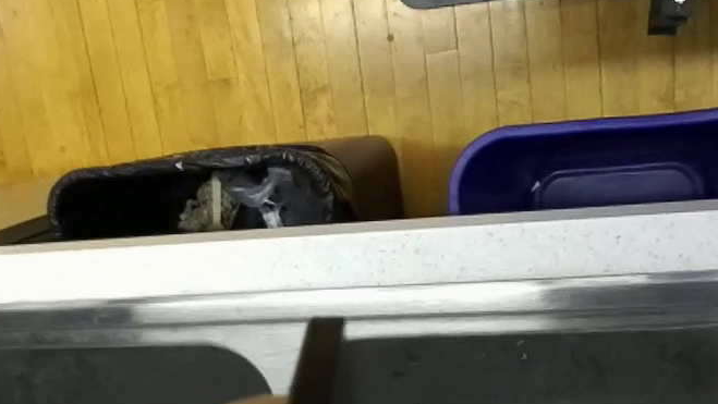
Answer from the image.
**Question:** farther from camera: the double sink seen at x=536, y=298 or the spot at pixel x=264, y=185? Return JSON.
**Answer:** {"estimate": "spot at pixel x=264, y=185"}

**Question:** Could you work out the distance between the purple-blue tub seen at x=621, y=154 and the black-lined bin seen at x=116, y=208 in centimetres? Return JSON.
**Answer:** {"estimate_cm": 66.7}

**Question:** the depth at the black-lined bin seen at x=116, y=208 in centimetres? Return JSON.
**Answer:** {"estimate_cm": 108.7}

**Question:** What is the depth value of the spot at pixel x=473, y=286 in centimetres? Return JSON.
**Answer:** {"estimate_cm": 54.6}

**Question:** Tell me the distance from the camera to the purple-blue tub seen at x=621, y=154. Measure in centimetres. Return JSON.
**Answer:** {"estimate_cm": 99.8}

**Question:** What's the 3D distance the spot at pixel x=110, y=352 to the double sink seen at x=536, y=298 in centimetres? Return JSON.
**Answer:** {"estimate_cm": 43.6}

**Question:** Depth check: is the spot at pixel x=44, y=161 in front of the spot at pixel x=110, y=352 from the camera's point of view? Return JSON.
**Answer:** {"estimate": false}

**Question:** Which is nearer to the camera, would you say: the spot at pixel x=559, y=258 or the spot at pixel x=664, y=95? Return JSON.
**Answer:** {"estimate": "spot at pixel x=559, y=258"}

